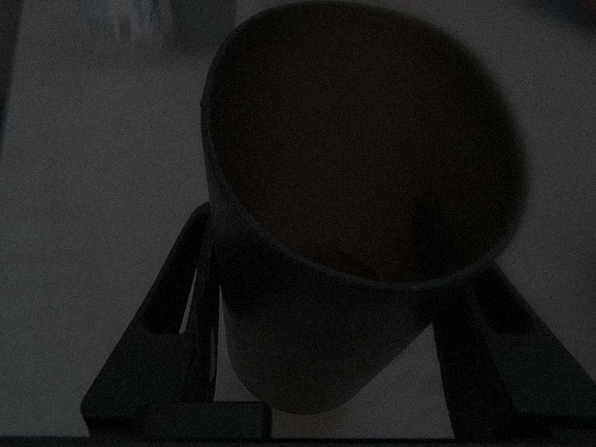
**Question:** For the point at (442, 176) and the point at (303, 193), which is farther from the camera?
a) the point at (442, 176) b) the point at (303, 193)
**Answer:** b) the point at (303, 193)

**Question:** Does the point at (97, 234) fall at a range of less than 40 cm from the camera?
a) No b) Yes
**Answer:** b) Yes

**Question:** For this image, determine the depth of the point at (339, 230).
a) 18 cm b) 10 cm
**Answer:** a) 18 cm

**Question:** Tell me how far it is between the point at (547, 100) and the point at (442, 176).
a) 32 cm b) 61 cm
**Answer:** a) 32 cm

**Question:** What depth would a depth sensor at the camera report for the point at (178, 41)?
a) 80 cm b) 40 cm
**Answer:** b) 40 cm

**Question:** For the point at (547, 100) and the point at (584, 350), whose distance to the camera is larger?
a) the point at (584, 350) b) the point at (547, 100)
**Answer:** b) the point at (547, 100)

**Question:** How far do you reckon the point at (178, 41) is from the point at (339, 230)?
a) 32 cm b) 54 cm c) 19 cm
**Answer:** a) 32 cm

